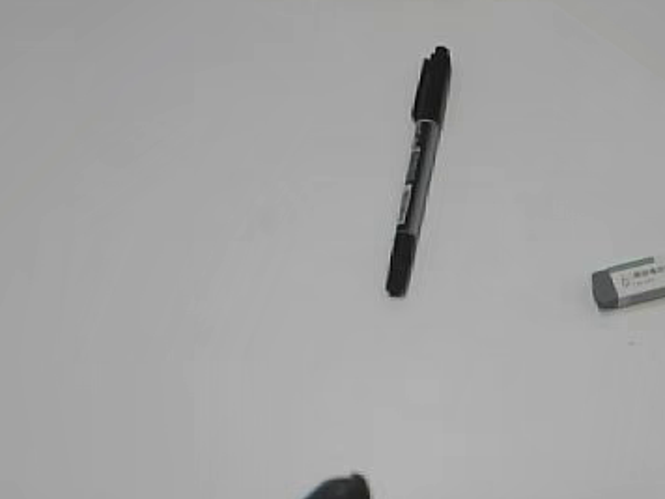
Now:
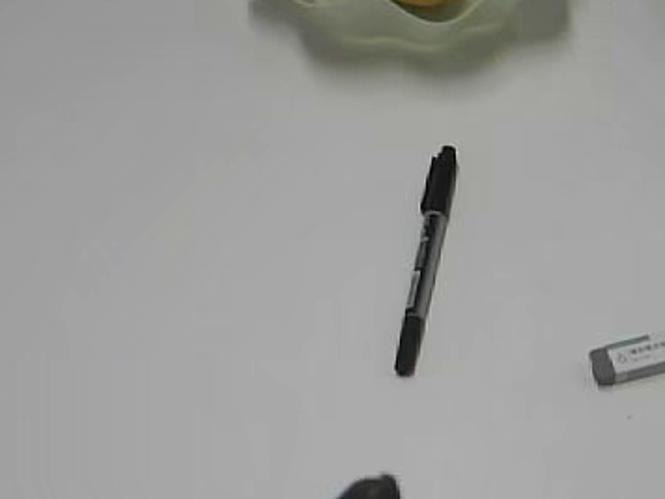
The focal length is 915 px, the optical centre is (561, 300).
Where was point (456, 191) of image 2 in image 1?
[450, 96]
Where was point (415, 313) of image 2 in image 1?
[407, 230]
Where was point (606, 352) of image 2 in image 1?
[608, 274]
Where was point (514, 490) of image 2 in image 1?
[510, 419]
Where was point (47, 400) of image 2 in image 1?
[16, 317]
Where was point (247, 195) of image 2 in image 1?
[225, 96]
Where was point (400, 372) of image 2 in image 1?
[391, 293]
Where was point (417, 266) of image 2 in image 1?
[408, 179]
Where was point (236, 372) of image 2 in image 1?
[216, 290]
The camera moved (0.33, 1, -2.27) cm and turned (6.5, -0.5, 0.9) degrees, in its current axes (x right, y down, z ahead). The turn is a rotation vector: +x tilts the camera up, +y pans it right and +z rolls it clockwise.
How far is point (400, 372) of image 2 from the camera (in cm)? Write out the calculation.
In image 1: (391, 293)
Lens distortion: small
With the camera's turn undone = (391, 293) rotated by (-6.5, 0.5, -0.9) degrees = (399, 400)
Shift in y = 400 - 372 = 28 px
Pixels from centre = 400 - 300 = 100 px
Depth = (focal length * move down - pixels from centre * move ahead) / shift = (915 * 1 - 100 * (-2.27)) / 28 = (915 - (-227)) / 28 = 1142 / 28 = 40.8 cm
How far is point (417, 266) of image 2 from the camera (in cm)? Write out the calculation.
In image 1: (408, 179)
Lens distortion: small
With the camera's turn undone = (408, 179) rotated by (-6.5, 0.5, -0.9) degrees = (416, 286)
Shift in y = 286 - 266 = 20 px
Pixels from centre = 286 - 300 = -14 px
Depth = (focal length * move down - pixels from centre * move ahead) / shift = (915 * 1 - (-14) * (-2.27)) / 20 = (915 - 31.78) / 20 = 883.22 / 20 = 44.2 cm
